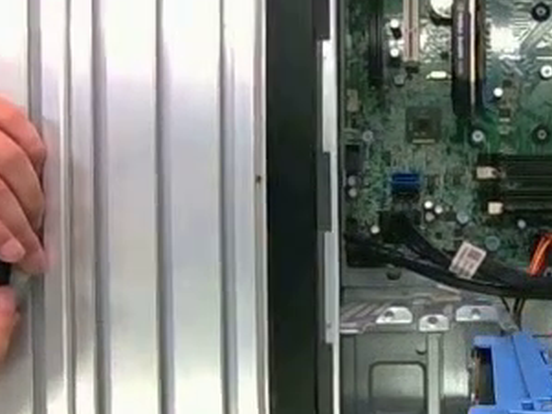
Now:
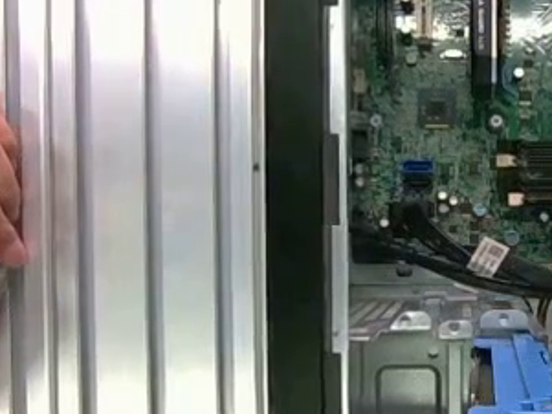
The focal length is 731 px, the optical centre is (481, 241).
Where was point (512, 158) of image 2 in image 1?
[492, 170]
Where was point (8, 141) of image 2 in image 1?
[35, 154]
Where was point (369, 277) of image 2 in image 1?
[361, 280]
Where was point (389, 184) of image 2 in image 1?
[380, 194]
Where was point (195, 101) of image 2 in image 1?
[202, 117]
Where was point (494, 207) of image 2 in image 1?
[476, 215]
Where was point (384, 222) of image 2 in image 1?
[375, 229]
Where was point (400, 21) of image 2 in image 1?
[390, 45]
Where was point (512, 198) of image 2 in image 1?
[492, 207]
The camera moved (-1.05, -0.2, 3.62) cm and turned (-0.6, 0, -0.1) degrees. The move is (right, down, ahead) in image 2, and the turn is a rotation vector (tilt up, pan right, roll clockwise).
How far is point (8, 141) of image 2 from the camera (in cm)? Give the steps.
In image 1: (35, 154)
Lens distortion: too large to triangulate
Depth by eye ≈ 40.2 cm
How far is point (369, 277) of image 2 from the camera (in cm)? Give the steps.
In image 1: (361, 280)
Lens distortion: small
Without the rotation = (361, 280) rotated by (0.6, 0, 0.1) degrees = (361, 272)
Shift in x = 361 − 369 = -8 px, too small to triangulate
Depth by eye ≈ 41.0 cm
